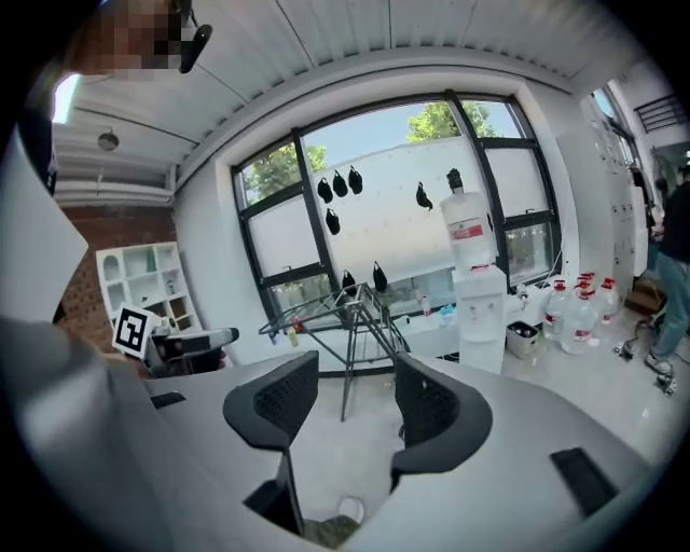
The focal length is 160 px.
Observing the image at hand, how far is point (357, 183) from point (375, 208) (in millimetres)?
294

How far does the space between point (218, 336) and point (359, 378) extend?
1489 millimetres

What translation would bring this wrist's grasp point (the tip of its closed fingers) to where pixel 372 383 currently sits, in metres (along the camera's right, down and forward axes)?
(0.166, 0.894, 1.173)

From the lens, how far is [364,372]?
4.562 ft

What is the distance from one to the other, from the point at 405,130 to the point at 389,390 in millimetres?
2366

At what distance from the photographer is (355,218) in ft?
4.935

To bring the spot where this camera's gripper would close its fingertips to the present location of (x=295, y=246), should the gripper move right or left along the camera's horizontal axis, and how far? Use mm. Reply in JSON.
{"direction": "left", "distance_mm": 604}

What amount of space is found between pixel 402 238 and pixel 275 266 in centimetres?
138.6

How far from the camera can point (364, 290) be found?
1211 millimetres

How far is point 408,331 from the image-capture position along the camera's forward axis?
51.40 inches

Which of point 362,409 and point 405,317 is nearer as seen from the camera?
point 362,409

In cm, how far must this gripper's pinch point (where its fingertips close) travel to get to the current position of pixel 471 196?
102.4

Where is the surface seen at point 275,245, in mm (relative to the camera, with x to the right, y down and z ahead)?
(-870, -335, 1684)

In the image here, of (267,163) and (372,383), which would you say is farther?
(267,163)

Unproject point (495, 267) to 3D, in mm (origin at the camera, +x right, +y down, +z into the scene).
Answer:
(833, -46, 788)

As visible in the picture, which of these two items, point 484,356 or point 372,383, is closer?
point 484,356

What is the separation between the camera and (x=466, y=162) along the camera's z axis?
119.6 cm

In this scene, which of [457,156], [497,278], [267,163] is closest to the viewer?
[497,278]

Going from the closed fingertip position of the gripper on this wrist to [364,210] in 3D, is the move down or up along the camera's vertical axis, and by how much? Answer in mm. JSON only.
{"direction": "up", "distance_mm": 664}

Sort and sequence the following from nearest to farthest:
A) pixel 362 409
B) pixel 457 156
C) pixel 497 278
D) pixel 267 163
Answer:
pixel 497 278, pixel 362 409, pixel 457 156, pixel 267 163

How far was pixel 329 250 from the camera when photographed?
5.084 feet

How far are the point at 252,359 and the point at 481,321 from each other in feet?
7.613

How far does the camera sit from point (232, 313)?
5.264 ft

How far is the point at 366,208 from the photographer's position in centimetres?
147.0

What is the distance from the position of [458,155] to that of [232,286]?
104.81 inches

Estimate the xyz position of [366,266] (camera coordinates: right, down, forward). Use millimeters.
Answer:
(114, -85, 1579)

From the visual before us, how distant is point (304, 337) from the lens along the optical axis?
5.473 feet
